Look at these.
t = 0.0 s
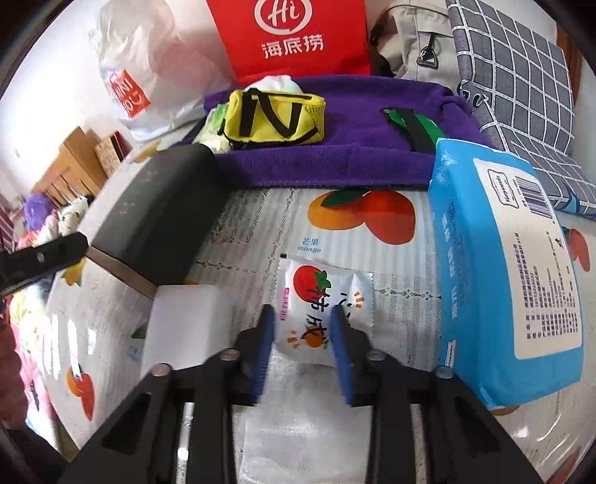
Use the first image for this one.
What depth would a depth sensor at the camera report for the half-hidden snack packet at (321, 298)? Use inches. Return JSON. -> {"result_in": 4.6}
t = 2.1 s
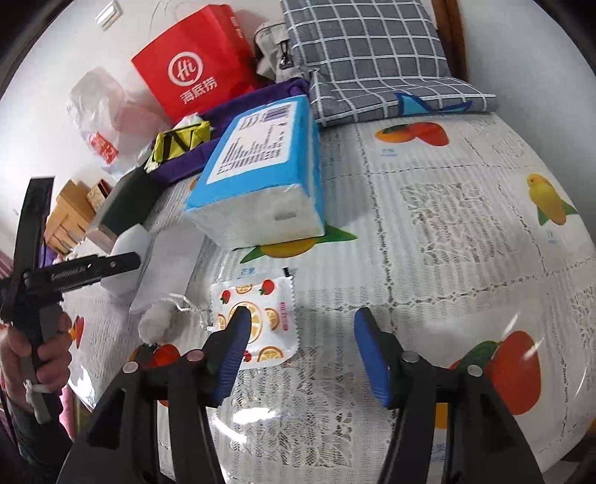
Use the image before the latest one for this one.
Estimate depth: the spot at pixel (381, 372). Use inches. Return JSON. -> {"result_in": 2.6}
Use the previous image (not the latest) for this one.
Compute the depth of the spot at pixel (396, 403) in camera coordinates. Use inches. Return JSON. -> {"result_in": 2.1}
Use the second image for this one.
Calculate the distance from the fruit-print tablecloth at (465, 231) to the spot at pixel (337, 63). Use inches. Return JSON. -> {"result_in": 13.0}
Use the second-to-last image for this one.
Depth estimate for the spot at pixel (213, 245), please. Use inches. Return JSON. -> {"result_in": 7.1}
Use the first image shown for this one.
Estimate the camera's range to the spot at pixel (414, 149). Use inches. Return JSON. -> {"result_in": 6.9}
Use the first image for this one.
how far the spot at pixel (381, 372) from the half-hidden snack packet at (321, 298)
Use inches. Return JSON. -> {"result_in": 2.2}
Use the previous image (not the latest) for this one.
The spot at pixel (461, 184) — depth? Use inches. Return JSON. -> {"result_in": 3.9}
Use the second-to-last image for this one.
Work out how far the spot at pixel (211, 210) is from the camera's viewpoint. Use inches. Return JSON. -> {"result_in": 7.1}
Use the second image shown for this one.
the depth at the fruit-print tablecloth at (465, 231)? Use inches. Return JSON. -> {"result_in": 5.2}
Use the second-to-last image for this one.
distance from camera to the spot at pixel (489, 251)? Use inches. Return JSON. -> {"result_in": 3.0}
